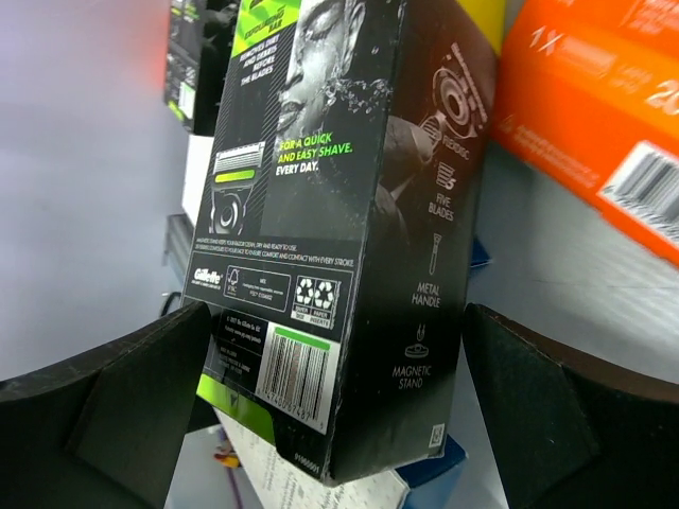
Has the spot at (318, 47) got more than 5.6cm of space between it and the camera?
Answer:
Yes.
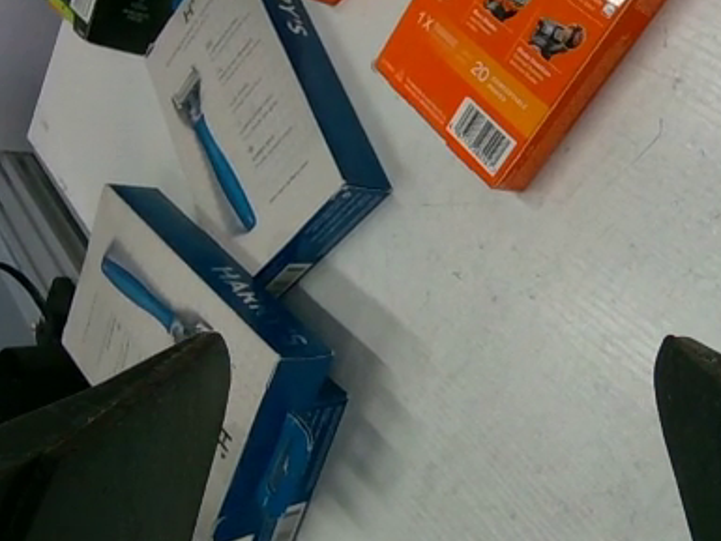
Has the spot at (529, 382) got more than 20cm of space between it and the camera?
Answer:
Yes.
